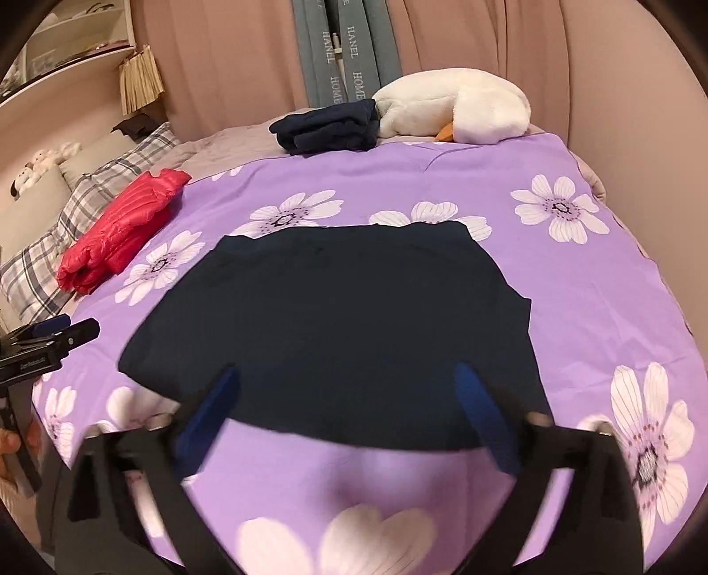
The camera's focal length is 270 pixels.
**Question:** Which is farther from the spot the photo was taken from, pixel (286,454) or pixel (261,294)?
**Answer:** pixel (261,294)

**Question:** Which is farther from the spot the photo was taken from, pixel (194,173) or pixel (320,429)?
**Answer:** pixel (194,173)

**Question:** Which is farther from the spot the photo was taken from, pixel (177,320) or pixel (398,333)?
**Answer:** pixel (177,320)

